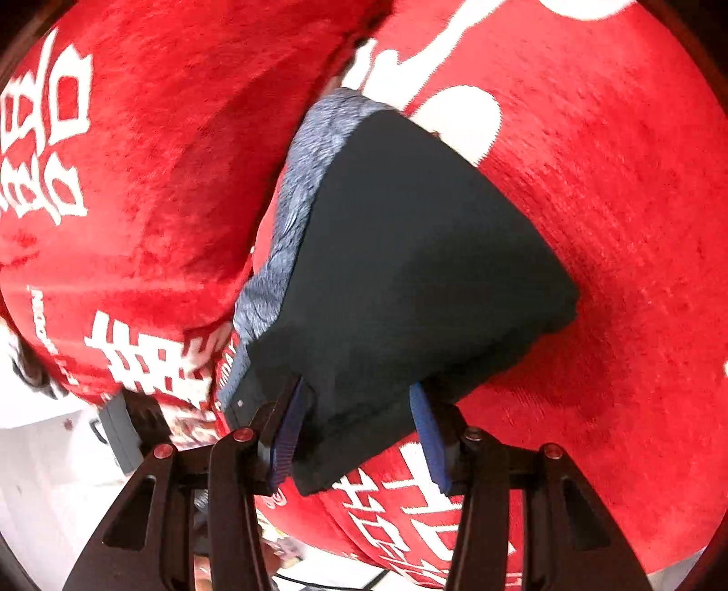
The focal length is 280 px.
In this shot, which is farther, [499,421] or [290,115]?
[290,115]

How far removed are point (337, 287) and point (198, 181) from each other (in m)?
0.177

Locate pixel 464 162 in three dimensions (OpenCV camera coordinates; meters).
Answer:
(0.041, -0.057, 0.093)

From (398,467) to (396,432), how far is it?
34mm

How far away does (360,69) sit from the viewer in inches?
5.80

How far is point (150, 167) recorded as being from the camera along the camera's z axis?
6.44 inches

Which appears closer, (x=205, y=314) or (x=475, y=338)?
(x=475, y=338)

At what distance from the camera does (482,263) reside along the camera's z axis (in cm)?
9.3

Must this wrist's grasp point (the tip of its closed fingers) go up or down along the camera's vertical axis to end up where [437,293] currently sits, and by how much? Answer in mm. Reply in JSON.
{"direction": "up", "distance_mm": 42}

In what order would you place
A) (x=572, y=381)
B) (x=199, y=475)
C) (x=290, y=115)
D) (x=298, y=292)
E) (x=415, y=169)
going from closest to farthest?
(x=199, y=475)
(x=572, y=381)
(x=415, y=169)
(x=298, y=292)
(x=290, y=115)

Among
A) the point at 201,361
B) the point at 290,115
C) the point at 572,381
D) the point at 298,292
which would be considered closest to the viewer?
the point at 572,381

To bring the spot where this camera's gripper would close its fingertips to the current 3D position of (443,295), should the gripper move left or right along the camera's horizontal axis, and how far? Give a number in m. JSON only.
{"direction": "right", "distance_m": 0.031}

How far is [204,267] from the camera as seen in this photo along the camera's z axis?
0.314 metres

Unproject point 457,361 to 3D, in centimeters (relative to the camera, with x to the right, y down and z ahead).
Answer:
(4.0, 2.1, 10.6)

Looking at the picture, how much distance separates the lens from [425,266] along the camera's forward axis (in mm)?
108

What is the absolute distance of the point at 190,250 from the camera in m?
0.272

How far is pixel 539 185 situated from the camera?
83 mm

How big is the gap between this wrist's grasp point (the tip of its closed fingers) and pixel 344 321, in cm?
3.4

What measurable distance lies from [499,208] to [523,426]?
91 millimetres

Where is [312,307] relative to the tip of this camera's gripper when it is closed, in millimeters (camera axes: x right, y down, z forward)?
(-28, -38, 32)

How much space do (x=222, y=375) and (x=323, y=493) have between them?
36.6 centimetres

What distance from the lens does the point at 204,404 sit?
608 millimetres

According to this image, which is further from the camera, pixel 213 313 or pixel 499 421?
pixel 213 313

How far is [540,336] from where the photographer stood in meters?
0.090

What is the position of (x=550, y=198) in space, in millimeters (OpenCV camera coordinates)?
(72, -41, 81)

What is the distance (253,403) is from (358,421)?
0.242 m

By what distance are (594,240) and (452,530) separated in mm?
184
